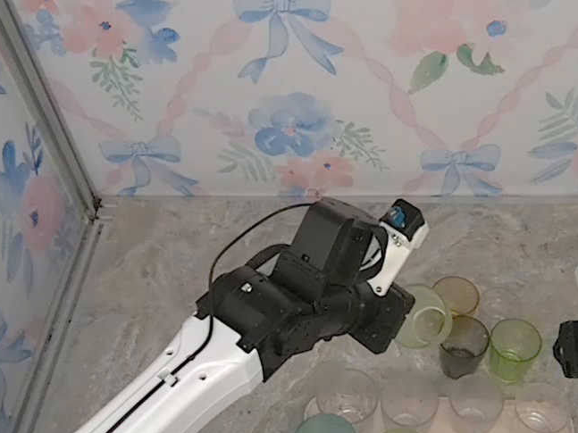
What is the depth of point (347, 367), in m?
1.03
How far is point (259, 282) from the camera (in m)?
0.54
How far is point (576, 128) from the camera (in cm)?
117.8
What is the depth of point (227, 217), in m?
1.23
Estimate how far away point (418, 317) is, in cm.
82.8
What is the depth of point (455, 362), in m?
1.01
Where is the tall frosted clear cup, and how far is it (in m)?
(410, 398), 0.936 m
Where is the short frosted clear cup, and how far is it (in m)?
(475, 402), 0.949 m
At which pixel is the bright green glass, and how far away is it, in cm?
(508, 349), 102.9 cm
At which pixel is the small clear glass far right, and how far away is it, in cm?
(540, 411), 94.7 cm
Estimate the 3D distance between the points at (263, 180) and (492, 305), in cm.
49.2
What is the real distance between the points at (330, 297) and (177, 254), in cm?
64.5
